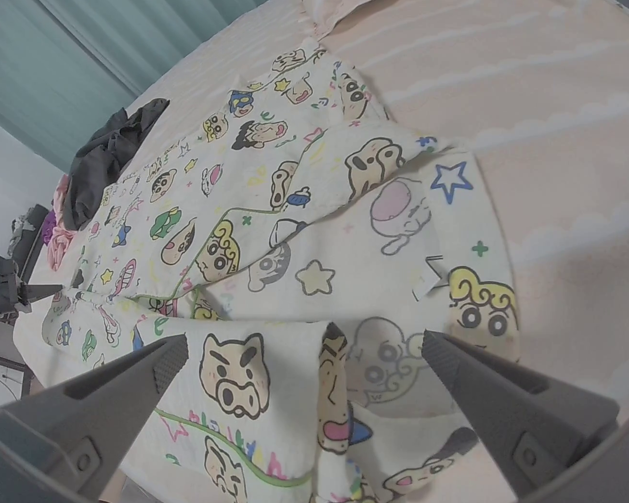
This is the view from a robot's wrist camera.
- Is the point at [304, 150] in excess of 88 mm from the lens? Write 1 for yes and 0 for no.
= 1
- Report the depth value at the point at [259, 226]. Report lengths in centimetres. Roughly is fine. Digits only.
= 18
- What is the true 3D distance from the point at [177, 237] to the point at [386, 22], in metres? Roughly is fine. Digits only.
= 0.37
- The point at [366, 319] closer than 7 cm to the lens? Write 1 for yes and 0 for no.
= 0
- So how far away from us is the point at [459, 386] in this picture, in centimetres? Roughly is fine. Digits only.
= 7
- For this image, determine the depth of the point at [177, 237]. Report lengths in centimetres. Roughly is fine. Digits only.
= 23
